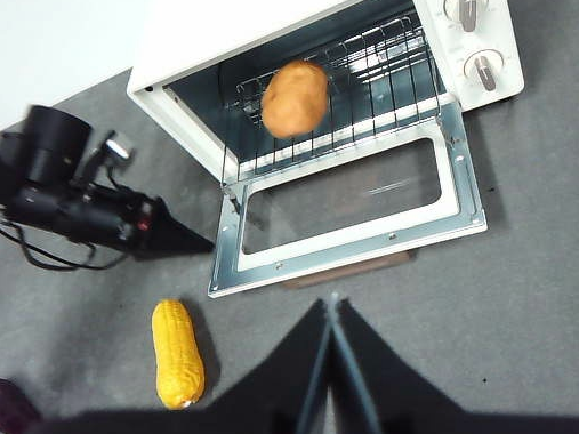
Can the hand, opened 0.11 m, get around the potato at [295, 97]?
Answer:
yep
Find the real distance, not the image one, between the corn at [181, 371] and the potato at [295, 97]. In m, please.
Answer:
0.292 m
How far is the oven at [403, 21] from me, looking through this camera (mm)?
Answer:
577 mm
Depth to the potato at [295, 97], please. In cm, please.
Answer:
51.1 cm
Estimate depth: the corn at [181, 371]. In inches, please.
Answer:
19.9 in
